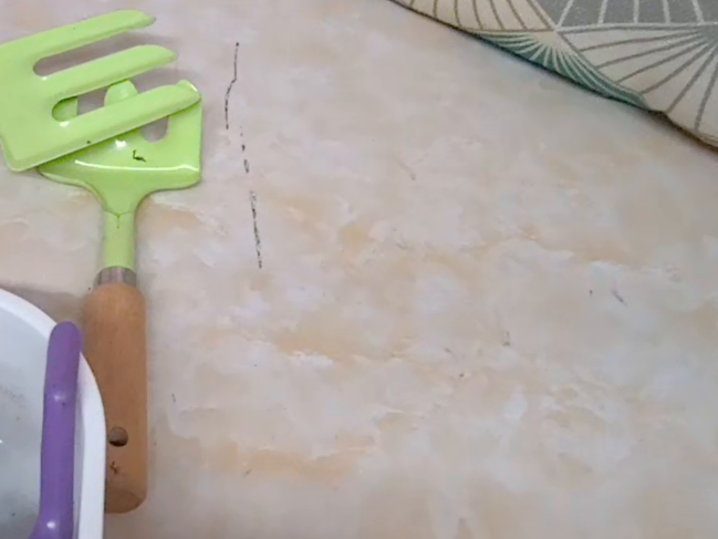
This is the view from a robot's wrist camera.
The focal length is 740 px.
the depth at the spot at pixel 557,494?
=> Roughly 30.1 centimeters
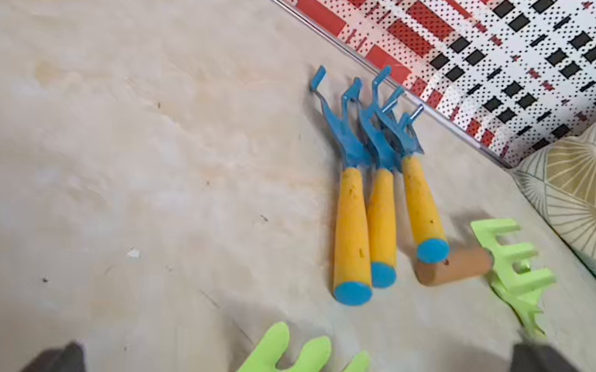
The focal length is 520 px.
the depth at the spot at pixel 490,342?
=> Roughly 46.8 centimeters
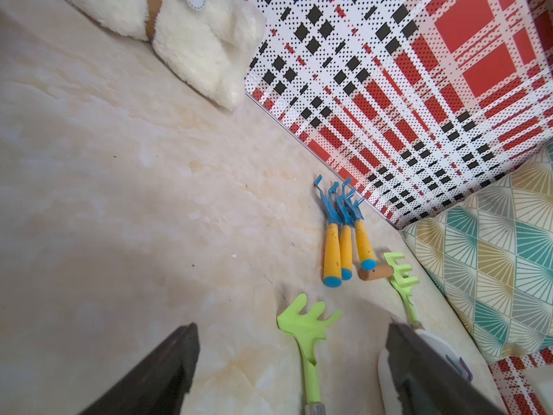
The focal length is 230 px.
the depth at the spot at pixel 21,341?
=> Roughly 13.8 centimeters
